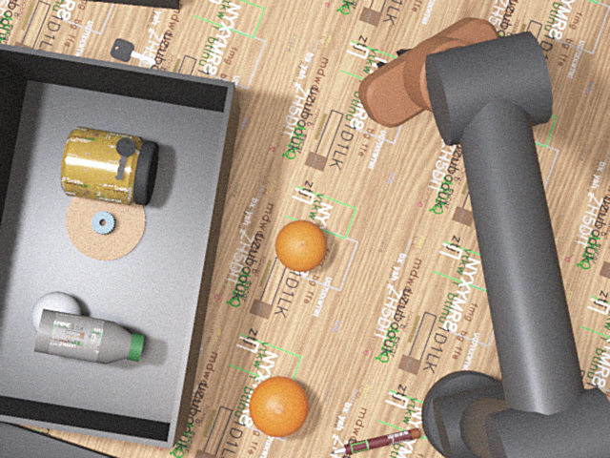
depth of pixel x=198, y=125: 1.32 meters.
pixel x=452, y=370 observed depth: 1.31 meters.
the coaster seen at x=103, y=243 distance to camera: 1.30 meters.
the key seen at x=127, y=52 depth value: 1.32 meters.
